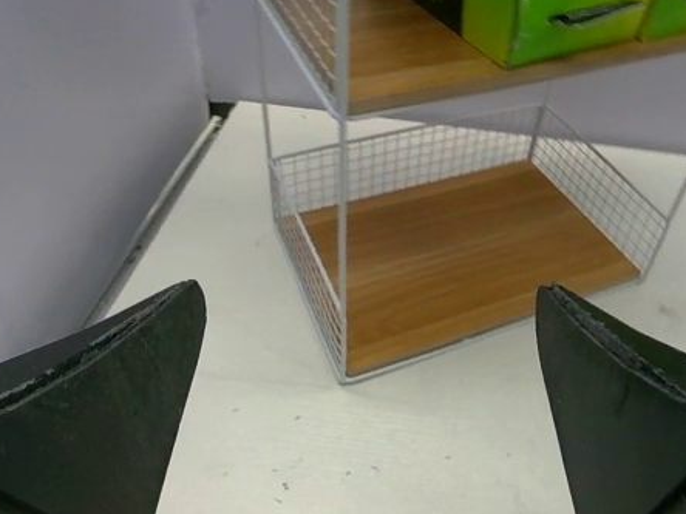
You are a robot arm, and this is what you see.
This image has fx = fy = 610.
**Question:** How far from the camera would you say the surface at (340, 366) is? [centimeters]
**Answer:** roughly 47.2 cm

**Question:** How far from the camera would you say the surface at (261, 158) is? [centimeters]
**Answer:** roughly 67.9 cm

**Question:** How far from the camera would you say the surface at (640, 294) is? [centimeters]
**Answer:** roughly 53.8 cm

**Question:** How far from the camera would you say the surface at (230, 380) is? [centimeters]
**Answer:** roughly 48.1 cm

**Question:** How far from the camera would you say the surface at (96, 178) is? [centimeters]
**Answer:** roughly 55.2 cm

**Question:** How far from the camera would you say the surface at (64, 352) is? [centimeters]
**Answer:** roughly 10.1 cm

